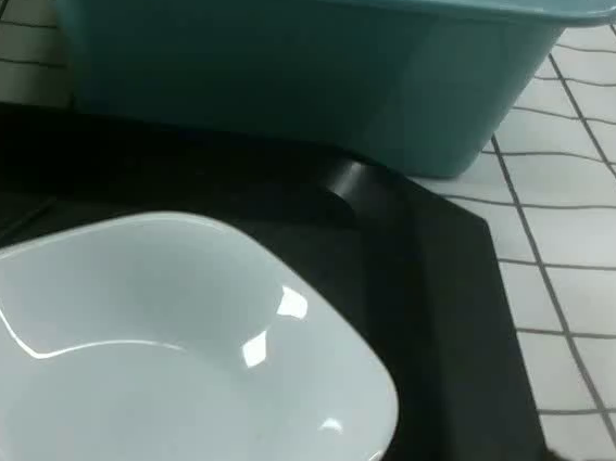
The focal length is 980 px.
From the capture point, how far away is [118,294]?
0.30 m

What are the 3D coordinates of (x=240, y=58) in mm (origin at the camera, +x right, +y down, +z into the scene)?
(-25, -64, 368)

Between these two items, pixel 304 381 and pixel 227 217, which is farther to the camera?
pixel 227 217

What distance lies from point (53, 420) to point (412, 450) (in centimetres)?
10.3

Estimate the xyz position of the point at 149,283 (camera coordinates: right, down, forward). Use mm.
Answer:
(-50, 17, 309)

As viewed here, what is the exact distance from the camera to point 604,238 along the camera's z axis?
410mm

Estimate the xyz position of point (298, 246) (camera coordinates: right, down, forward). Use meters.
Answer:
(-0.004, 0.006, 0.373)

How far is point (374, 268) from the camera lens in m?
0.37

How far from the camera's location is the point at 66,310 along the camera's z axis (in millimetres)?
297

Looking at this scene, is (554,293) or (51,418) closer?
(51,418)

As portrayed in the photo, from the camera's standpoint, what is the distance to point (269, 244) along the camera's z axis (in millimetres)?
371

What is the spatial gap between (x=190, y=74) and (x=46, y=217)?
78 millimetres

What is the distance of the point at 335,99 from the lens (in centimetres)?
38.5

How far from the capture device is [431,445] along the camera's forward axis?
0.28 metres

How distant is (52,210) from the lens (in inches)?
14.52

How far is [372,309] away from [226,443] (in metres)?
0.09

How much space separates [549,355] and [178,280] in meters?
0.13

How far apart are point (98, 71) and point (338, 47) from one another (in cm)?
9.3

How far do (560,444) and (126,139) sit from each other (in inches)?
7.70

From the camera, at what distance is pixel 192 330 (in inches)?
12.07
